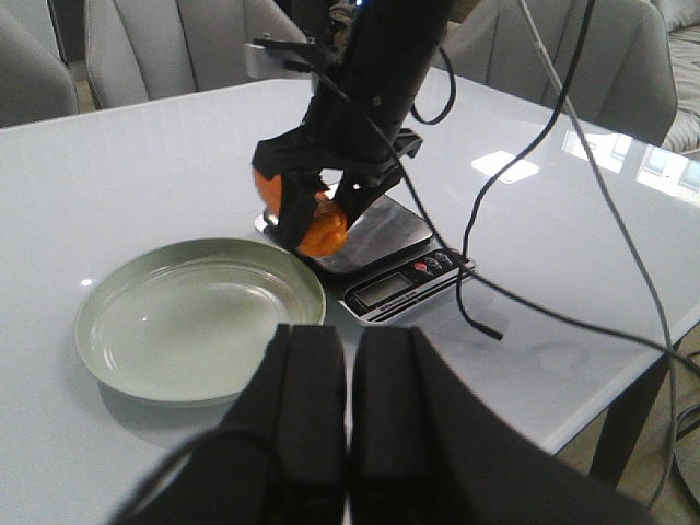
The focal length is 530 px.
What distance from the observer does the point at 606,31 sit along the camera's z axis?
103.9 cm

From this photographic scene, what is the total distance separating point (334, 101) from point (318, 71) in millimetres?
21

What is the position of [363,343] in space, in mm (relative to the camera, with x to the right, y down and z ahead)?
(2, 21, 104)

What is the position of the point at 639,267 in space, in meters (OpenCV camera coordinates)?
(0.306, 0.031, 0.574)

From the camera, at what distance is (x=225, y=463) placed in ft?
0.221

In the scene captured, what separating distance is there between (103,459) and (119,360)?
0.260 feet

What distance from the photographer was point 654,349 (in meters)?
0.476

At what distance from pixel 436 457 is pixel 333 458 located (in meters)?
0.014

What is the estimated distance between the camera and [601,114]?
3.580 feet

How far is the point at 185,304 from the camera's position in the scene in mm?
476

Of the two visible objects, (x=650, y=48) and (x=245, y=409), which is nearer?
(x=245, y=409)

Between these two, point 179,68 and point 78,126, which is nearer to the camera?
point 78,126

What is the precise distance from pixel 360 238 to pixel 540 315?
18.4 cm

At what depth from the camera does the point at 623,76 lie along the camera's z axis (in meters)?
1.042

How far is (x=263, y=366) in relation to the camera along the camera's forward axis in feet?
0.307

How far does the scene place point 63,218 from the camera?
1.968ft

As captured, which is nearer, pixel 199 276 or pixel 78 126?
pixel 199 276

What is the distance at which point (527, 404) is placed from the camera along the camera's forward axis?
416 millimetres

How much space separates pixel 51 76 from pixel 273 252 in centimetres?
70.5

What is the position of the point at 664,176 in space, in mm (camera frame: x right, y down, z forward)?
(440, -86, 759)

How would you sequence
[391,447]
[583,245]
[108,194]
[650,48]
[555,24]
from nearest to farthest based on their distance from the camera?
1. [391,447]
2. [583,245]
3. [108,194]
4. [650,48]
5. [555,24]

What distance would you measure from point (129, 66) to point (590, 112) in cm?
94.4

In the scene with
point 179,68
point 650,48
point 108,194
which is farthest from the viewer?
point 179,68
